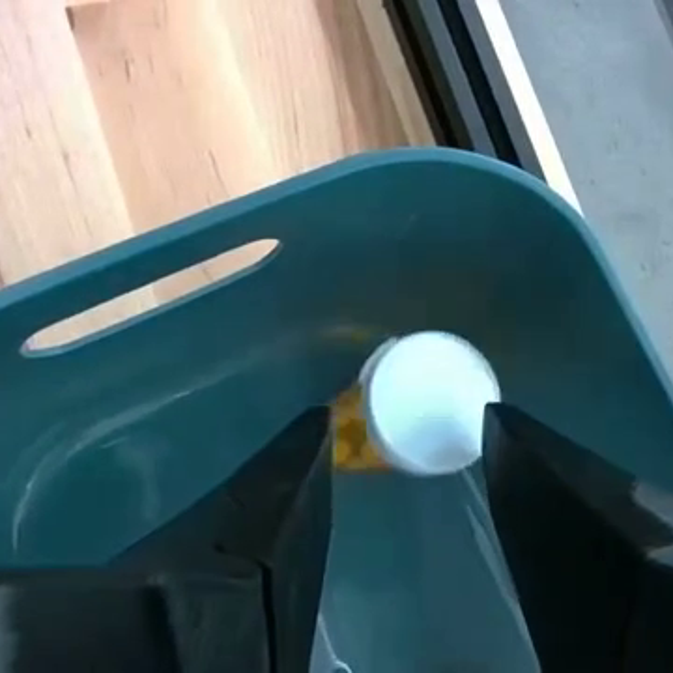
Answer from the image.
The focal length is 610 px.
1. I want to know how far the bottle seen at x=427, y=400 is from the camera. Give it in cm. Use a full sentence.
The camera is separated from the bottle seen at x=427, y=400 by 11.0 cm.
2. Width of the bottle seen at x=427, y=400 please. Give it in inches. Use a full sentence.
From the image, the width of the bottle seen at x=427, y=400 is estimated at 1.0 in.
